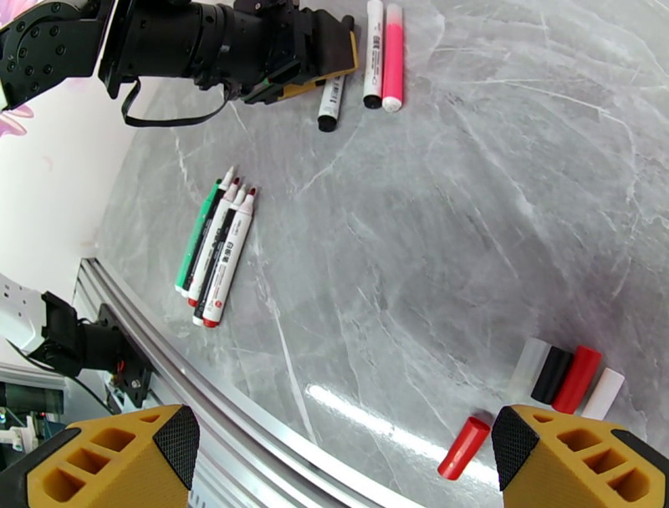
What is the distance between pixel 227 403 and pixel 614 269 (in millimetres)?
317

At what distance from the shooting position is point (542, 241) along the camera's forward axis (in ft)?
0.61

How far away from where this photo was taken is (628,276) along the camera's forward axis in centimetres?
15.3

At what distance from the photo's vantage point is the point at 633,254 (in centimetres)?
15.3

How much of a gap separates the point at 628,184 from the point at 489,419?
0.561 ft

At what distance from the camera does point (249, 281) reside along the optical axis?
11.78 inches

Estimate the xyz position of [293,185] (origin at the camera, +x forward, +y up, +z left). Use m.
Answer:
(0.297, 0.059, 0.042)

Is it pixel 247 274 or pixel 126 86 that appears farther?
pixel 126 86

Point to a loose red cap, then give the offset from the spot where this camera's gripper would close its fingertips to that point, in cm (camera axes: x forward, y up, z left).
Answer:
[465, 448], offset (7.9, -6.1, -6.7)

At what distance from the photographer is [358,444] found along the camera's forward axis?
21.7 centimetres

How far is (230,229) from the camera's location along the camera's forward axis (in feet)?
0.99

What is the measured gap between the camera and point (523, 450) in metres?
0.07

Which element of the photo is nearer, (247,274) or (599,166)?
(599,166)

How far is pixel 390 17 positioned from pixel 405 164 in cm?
16.0

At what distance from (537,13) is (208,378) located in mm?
451

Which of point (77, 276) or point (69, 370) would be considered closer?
point (69, 370)

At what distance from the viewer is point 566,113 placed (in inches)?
7.46

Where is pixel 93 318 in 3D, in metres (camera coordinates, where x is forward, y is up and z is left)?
(0.484, -0.110, 0.434)
